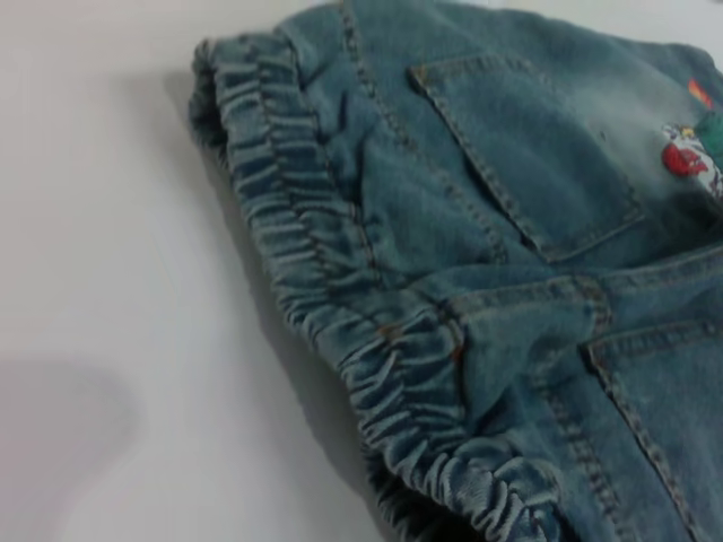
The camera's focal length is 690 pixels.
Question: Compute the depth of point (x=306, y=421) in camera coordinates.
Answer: Relative to the camera, point (x=306, y=421) sits at a depth of 29.6 cm.

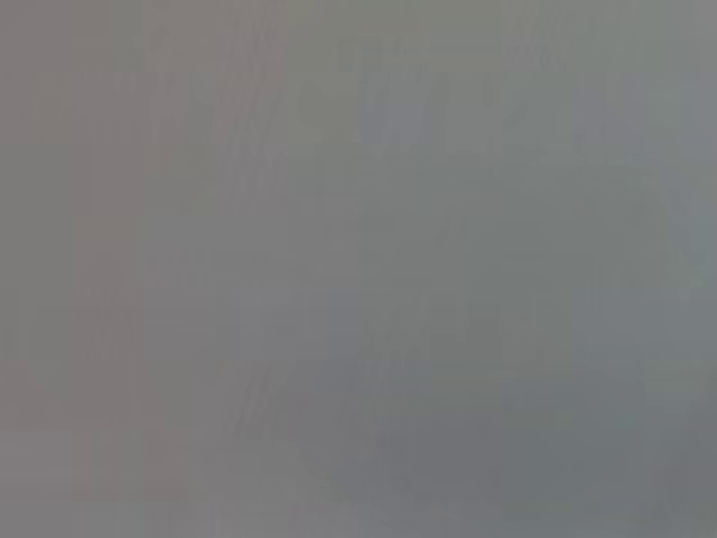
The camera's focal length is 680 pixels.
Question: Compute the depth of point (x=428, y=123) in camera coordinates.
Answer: Relative to the camera, point (x=428, y=123) sits at a depth of 27.2 cm.

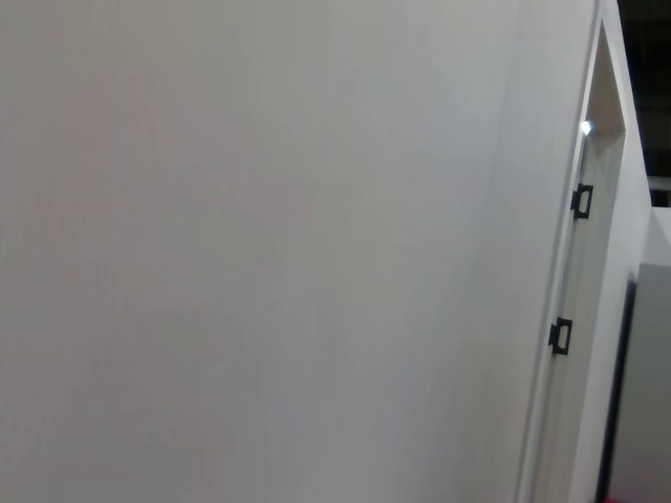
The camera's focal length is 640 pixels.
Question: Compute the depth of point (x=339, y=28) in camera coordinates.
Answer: Relative to the camera, point (x=339, y=28) sits at a depth of 50.6 cm.

